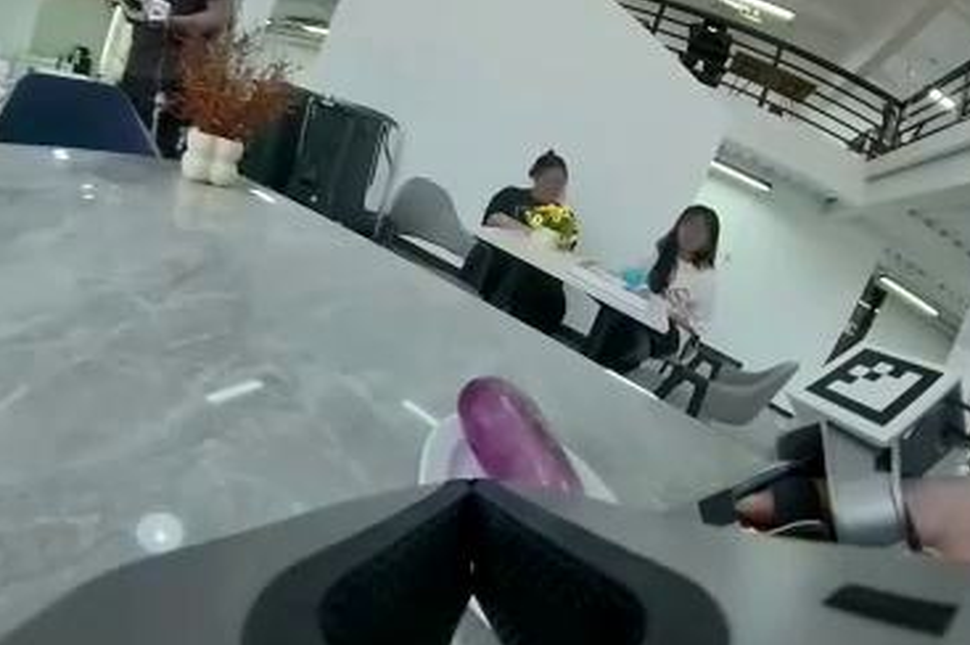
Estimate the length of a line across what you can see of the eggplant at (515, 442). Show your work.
True span ≈ 4.6 cm
Opposite edges: (479, 465), (547, 424)
Span in the image = √((547 − 479)² + (465 − 424)²) = 79 px
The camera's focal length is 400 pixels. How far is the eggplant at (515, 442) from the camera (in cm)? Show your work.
Depth = focal length × true span / span in the image = 400 × 4.6 / 79 = 23.3 cm
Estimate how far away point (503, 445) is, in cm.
21.5
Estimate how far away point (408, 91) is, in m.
3.26
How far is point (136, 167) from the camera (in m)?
0.52
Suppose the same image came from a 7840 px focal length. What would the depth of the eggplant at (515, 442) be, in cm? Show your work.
Depth = focal length × true span / span in the image = 7840 × 4.6 / 79 = 456.5 cm
